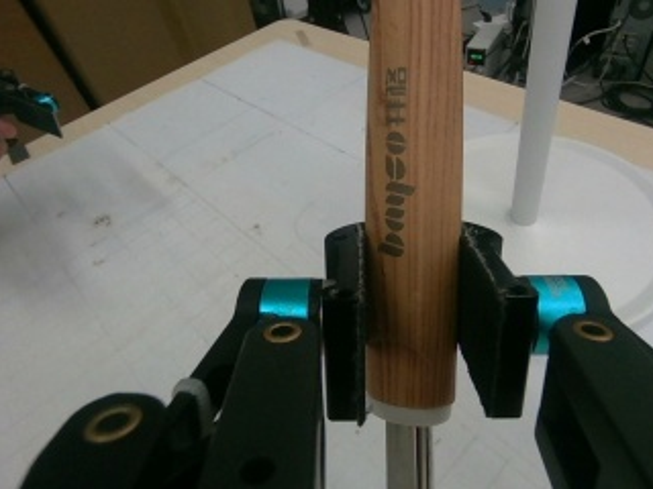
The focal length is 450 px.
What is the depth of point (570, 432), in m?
0.066
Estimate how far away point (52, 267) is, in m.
0.374
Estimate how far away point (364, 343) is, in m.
0.080
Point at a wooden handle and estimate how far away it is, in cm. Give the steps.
Position in the image: (415, 45)
Edges: (365, 203), (459, 205)
Size in the image = √((459 − 365)² + (205 − 203)²) = 94 px
Physical size ≈ 2.0 cm
Distance = focal length × physical size ÷ size in the image = 450 × 2.0 ÷ 94 = 9.6 cm
